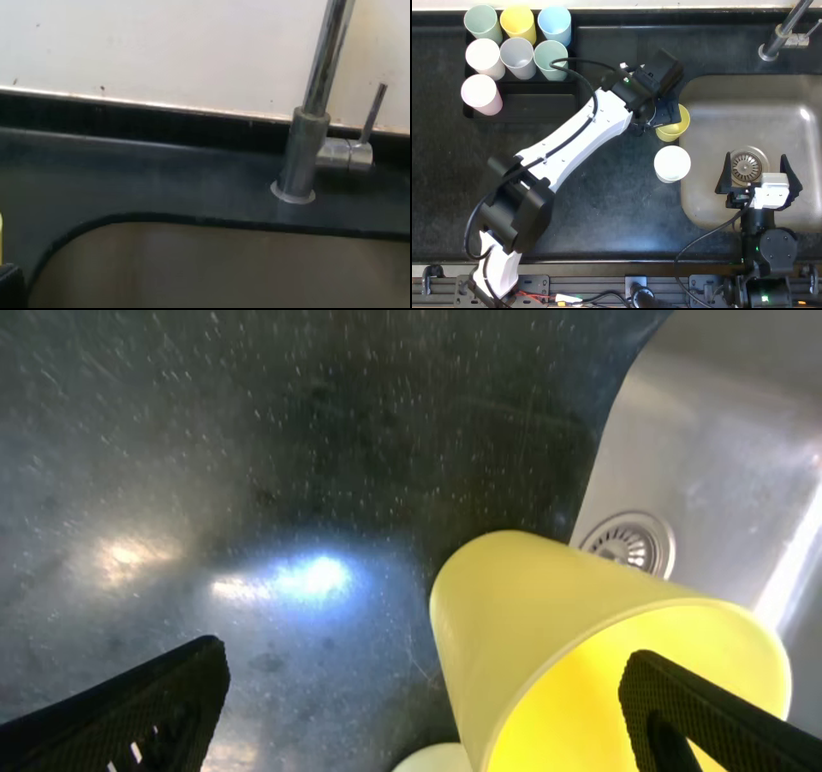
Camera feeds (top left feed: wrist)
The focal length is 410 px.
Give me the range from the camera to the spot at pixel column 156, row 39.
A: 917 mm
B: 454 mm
B
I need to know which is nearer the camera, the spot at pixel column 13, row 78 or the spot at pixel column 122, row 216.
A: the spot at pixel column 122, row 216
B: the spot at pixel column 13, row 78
A
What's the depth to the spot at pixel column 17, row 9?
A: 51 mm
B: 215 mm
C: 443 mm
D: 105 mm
C
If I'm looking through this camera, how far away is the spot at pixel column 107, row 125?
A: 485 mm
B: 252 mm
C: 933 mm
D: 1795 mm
A
